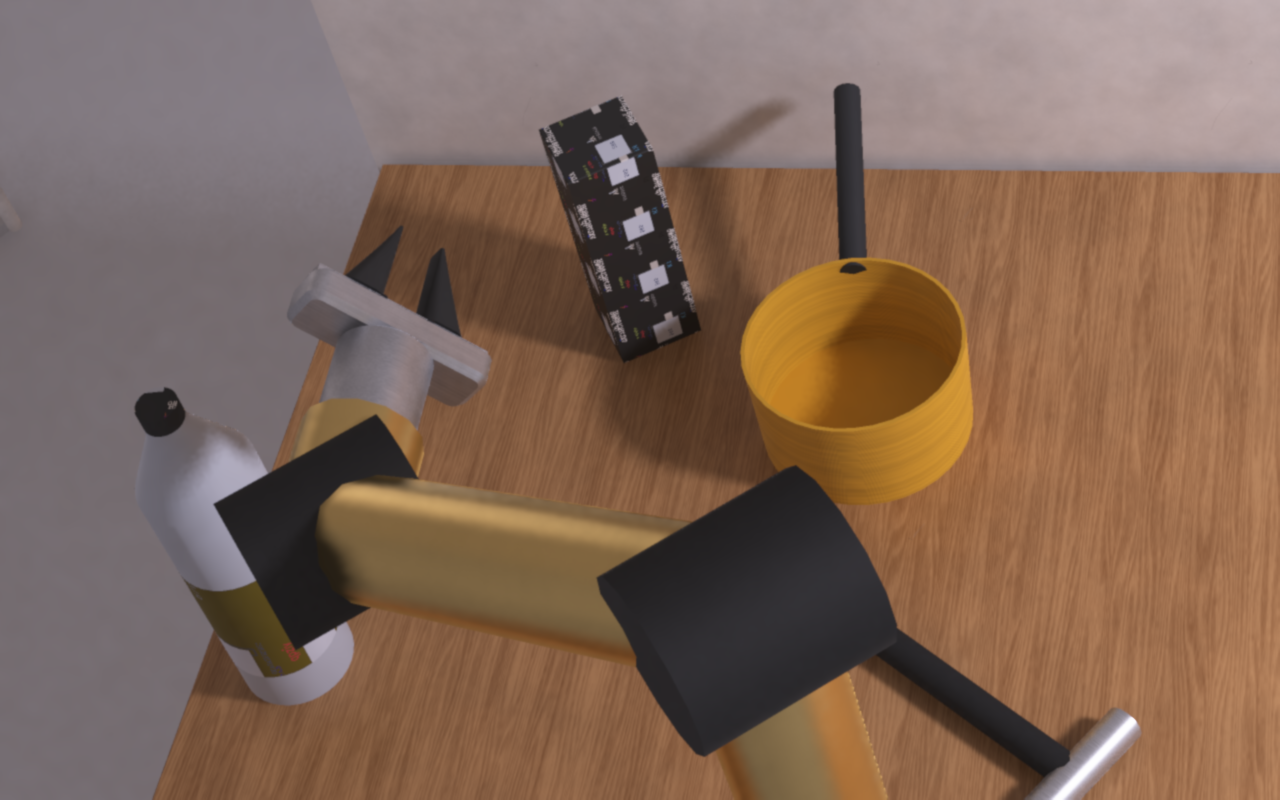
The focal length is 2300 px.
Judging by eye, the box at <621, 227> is 1.78 meters from the camera.
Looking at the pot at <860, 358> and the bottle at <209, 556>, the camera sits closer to the bottle.
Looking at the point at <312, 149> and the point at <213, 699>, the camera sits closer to the point at <213, 699>.
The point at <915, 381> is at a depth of 1.81 meters.
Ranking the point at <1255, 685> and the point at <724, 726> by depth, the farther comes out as the point at <1255, 685>.
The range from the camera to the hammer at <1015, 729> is 1.58 meters.
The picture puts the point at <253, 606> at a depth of 1.64 meters.
